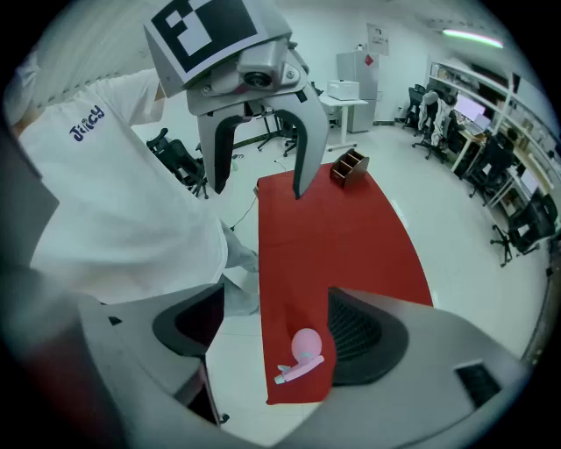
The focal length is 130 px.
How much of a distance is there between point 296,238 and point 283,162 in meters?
1.781

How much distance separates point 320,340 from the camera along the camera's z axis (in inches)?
11.27

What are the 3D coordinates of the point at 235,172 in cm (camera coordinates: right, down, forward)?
(-74.1, -86.8, 214.6)

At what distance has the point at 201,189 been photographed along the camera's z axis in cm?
213.1

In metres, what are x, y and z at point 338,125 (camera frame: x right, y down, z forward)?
(1.257, -2.016, 2.259)

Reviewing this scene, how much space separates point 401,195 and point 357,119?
1664 millimetres

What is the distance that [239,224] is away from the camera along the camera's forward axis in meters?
1.546

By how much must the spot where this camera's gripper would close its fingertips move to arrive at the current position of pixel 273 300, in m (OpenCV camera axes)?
(-0.010, 0.198, 0.286)

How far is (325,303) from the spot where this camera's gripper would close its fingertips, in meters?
0.357

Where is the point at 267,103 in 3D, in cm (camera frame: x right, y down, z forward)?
(-0.8, -9.5, 8.5)

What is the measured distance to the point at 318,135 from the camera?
9.5 centimetres

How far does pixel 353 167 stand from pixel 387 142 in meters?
2.336

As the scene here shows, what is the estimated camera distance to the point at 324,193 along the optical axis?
58.3cm

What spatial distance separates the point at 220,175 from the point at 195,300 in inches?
4.80

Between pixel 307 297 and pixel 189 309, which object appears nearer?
pixel 189 309

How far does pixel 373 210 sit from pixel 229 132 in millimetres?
579

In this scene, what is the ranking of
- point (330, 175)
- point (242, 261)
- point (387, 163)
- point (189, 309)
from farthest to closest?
point (387, 163)
point (242, 261)
point (330, 175)
point (189, 309)

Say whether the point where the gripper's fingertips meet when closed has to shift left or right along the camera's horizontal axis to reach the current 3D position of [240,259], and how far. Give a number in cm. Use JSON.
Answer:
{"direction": "left", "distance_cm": 19.6}

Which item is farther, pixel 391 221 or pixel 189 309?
pixel 391 221

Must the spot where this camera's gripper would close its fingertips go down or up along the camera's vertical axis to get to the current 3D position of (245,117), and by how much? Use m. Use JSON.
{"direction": "up", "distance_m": 0.144}

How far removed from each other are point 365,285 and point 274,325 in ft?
1.025

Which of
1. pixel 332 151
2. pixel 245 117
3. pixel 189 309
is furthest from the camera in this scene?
pixel 332 151

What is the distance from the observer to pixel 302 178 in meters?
0.127

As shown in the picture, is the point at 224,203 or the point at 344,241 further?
the point at 224,203

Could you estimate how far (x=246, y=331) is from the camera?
927 millimetres

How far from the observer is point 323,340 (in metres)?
0.303

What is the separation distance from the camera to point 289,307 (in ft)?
1.226
